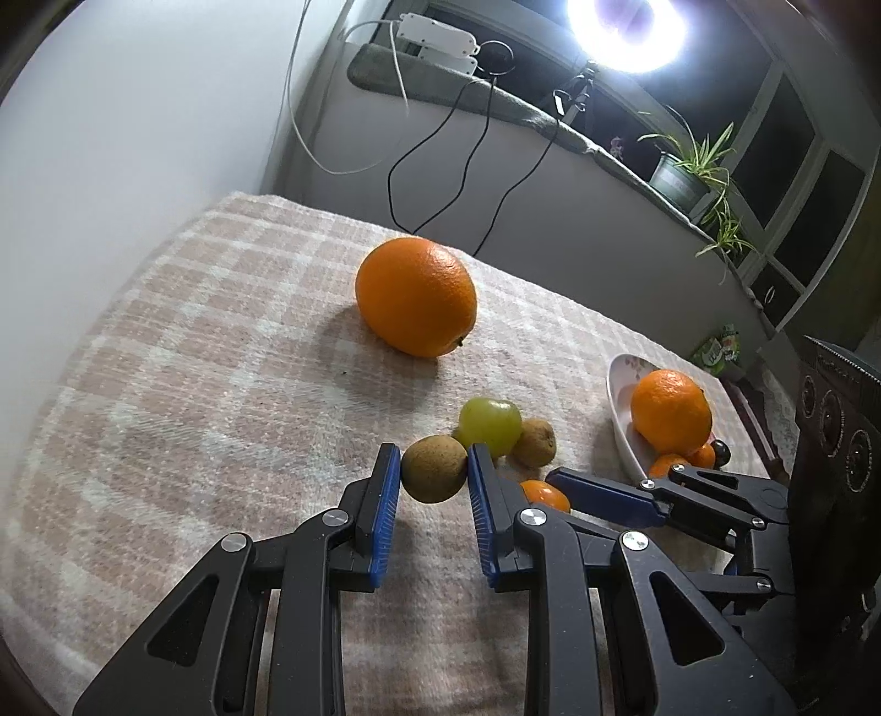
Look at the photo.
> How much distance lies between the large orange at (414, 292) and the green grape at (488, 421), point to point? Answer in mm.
They're about 75 mm apart.
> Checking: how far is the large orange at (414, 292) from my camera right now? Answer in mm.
The camera is 171 mm from the large orange at (414, 292).
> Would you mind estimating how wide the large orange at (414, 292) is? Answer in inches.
2.8 in or so.
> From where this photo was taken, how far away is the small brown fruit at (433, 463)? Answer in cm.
The camera is 11.5 cm from the small brown fruit at (433, 463).
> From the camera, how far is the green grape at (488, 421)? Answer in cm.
About 16.5 cm.
